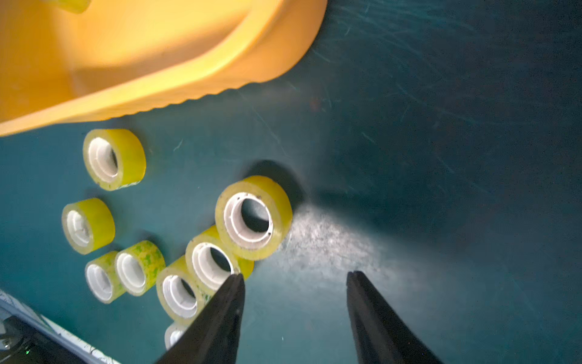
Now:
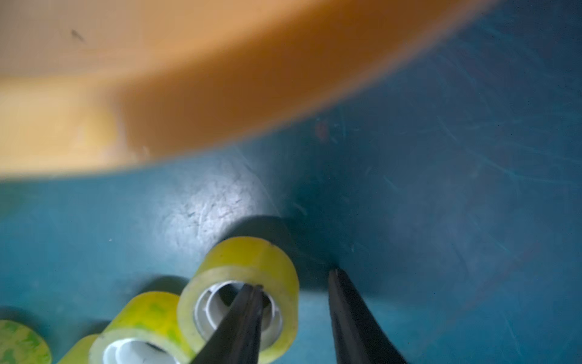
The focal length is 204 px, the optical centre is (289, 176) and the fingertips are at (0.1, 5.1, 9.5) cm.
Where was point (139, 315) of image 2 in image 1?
[211, 231]
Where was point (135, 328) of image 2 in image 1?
[208, 236]
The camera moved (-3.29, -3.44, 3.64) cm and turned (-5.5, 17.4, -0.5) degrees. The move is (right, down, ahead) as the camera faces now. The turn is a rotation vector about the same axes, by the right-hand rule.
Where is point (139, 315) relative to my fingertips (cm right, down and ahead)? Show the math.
Same point in image 1: (211, 231)
Lens distortion: small
With the camera's turn undone = (211, 231) rotated by (5.5, -17.4, 0.5) degrees = (130, 217)
Disparity in y = 217 - 315 = -98 px
Pixels from centre = 217 - 176 = 41 px
Depth = (focal length · move down - pixels from centre · move ahead) / disparity = (204 · (-3.44) - 41 · 3.64) / (-98) = (-701.76 - 149.24) / (-98) = -851 / (-98) = 8.7 cm
Right of the camera ≈ -6.4 cm
Down from the camera ≈ 5.5 cm
Offset = (right, down, depth) - fingertips = (-6.4, 5.5, 8.7) - (0.1, 5.1, 9.5) = (-6.5, 0.4, -0.8) cm
If I closed now, would that point be between the fingertips? no
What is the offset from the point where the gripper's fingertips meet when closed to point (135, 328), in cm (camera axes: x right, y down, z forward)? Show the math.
Same point in image 1: (208, 236)
Lens distortion: small
With the camera's turn undone = (208, 236) rotated by (5.5, -17.4, 0.5) degrees = (126, 223)
Disparity in y = 223 - 328 = -105 px
Pixels from centre = 223 - 176 = 47 px
Depth = (focal length · move down - pixels from centre · move ahead) / disparity = (204 · (-3.44) - 47 · 3.64) / (-105) = (-701.76 - 171.08) / (-105) = -872.84 / (-105) = 8.3 cm
Right of the camera ≈ -6.3 cm
Down from the camera ≈ 5.8 cm
Offset = (right, down, depth) - fingertips = (-6.3, 5.8, 8.3) - (0.1, 5.1, 9.5) = (-6.4, 0.7, -1.2) cm
If I closed now, would that point be between the fingertips? no
